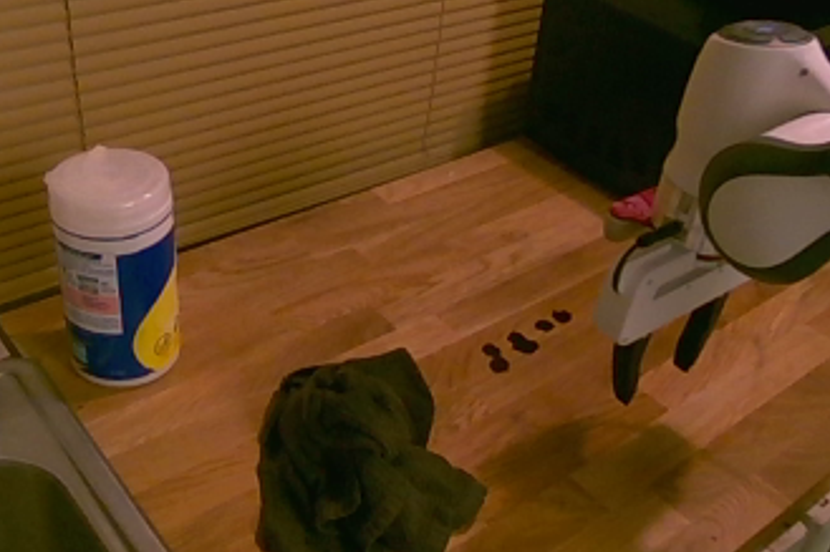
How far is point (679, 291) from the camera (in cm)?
82.6
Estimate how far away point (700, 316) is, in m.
0.917
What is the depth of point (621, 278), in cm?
78.7
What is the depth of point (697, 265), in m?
0.828
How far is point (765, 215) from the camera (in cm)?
64.1
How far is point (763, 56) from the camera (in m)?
0.710
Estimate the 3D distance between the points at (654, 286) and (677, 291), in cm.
4.0
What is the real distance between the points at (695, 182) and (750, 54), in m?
0.110
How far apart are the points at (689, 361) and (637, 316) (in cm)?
17.4
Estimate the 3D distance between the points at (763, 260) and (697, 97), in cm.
15.5
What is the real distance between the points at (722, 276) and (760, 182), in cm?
23.6
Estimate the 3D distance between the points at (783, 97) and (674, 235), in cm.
14.0
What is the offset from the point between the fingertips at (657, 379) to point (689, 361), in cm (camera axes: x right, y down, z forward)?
3.5, -1.4, 1.4
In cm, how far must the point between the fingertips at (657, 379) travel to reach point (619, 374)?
5.9
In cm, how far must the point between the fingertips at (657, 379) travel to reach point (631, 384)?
5.9
